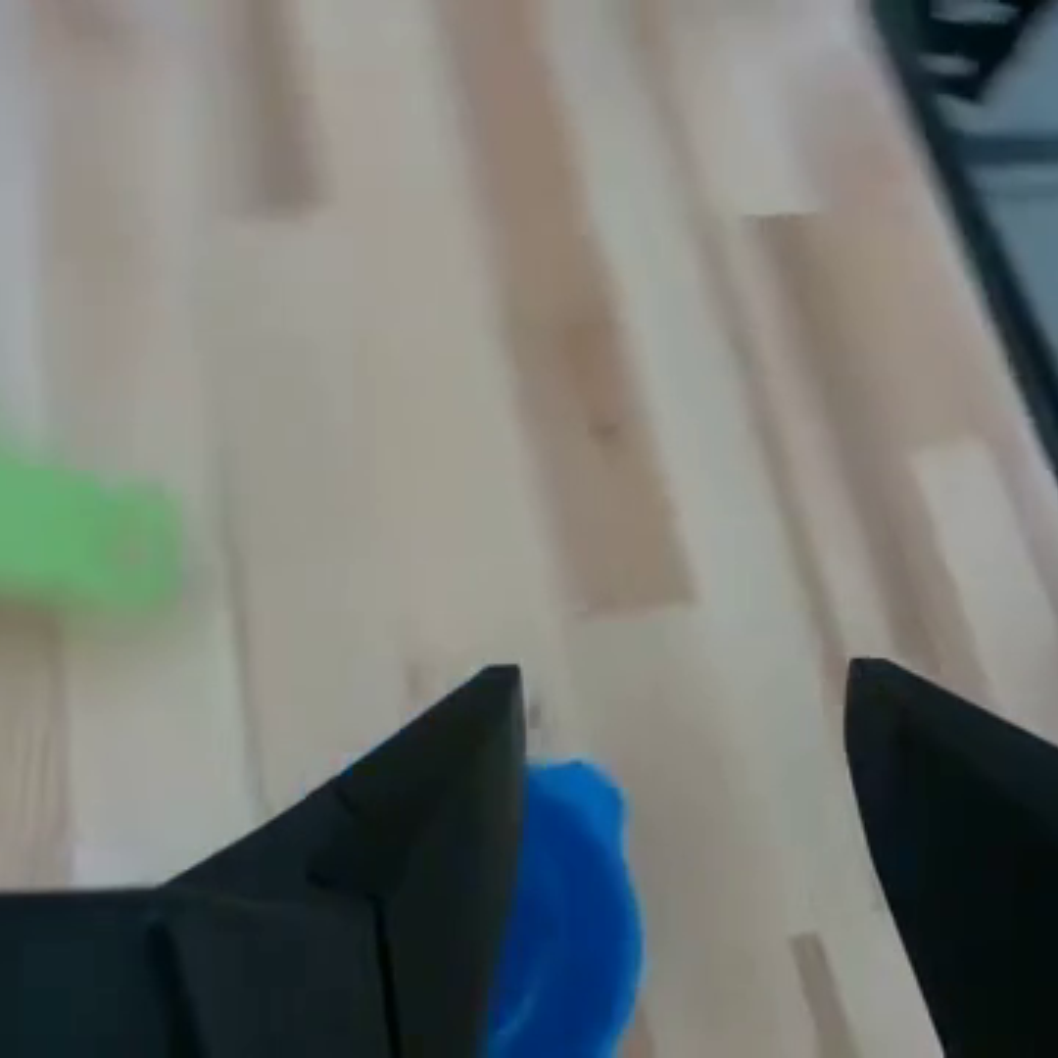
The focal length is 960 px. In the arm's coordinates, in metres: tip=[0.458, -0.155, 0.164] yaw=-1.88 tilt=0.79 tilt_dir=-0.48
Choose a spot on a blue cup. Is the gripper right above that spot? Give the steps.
Blue cup: pixel (565, 997)
Going straight down, the gripper lands at: (550, 842)
Gap right in the picture ≈ 0.007 m
Gap up in the picture ≈ -0.034 m
Picture right, in the arm's axes = (cos(yaw), sin(yaw)) = (cos(-1.88), sin(-1.88)) = (-0.304, -0.953)
Picture up, in the arm's axes = (-sin(yaw), cos(yaw)) = (0.953, -0.304)
Move = gap right × picture right + gap up × picture up = 0.007 × (-0.304, -0.953) + (-0.034) × (0.953, -0.304) = (-0.035, 0.004) m
Goal = tip + move = (0.458, -0.155) + (-0.035, 0.004) = (0.423, -0.151) m
Length of the move = √((-0.035)² + 0.004²) = 0.035 m
Lined up (within 0.02 m)? 0.035 ≥ 0.02, so no
